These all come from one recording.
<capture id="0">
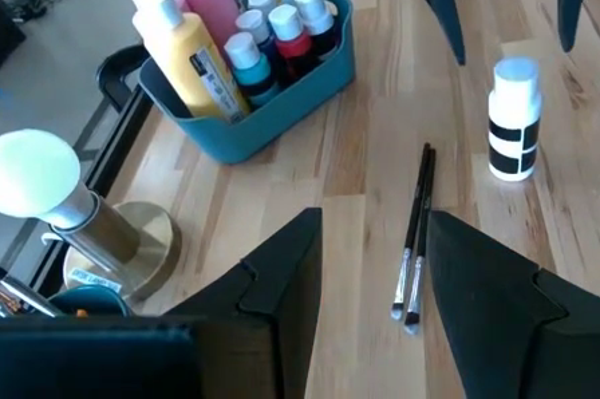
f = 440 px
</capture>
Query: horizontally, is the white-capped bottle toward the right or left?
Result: right
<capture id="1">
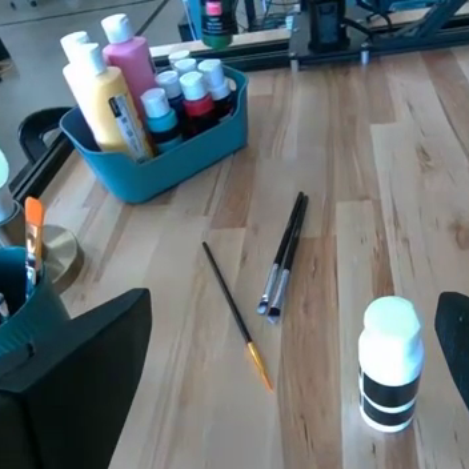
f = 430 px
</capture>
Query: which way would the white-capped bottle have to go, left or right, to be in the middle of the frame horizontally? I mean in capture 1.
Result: left
